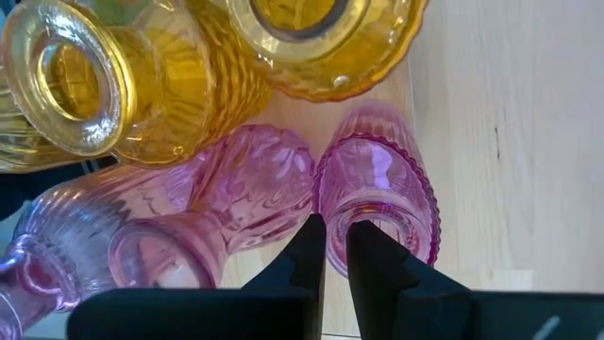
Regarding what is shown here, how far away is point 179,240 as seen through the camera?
85 mm

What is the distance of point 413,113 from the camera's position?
20.2cm

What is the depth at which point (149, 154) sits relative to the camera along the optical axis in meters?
0.12

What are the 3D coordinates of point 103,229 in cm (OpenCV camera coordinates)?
(-7.8, 2.2, 11.7)

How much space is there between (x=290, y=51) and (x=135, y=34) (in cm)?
5.9

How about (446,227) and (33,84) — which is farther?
(446,227)

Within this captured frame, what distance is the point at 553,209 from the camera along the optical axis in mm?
197

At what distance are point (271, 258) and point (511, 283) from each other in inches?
6.94

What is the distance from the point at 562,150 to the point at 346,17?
0.19m

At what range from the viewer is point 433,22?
0.596ft

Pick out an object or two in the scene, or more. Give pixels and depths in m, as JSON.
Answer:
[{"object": "ribbed pink vase", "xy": [378, 184], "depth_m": 0.101}]

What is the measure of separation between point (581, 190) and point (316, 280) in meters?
0.21

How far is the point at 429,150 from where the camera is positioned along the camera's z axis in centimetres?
20.6

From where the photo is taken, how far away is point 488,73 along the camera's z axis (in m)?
0.18

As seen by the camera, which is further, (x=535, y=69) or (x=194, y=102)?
(x=535, y=69)

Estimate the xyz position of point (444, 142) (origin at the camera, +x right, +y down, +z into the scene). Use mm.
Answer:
(93, -21, 202)

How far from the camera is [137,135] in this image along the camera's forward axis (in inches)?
4.29
